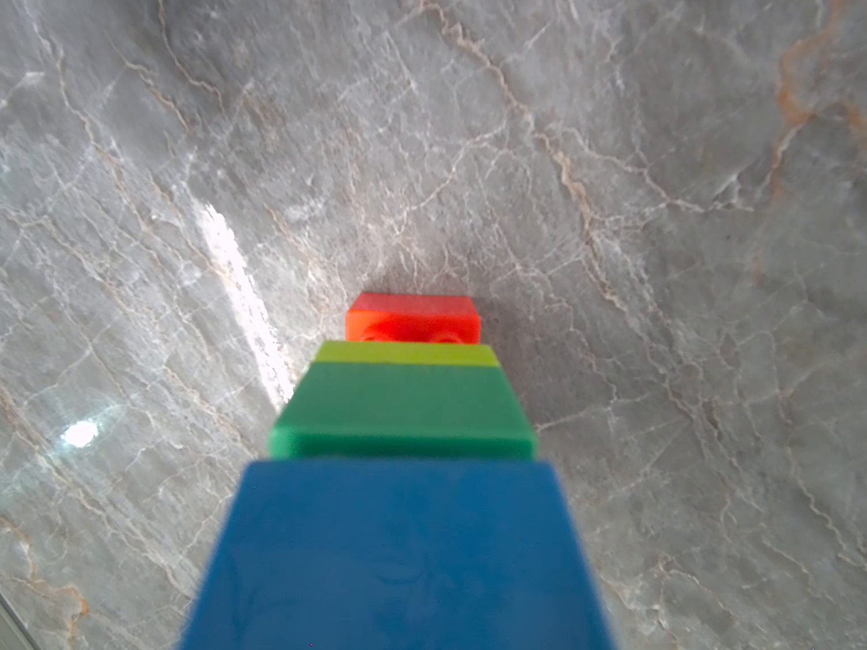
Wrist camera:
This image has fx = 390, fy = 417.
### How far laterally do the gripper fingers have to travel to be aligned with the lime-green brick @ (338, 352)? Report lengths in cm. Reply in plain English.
1.1 cm left, approximately.

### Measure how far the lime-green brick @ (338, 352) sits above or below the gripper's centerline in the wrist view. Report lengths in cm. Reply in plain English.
Approximately 5.1 cm up.

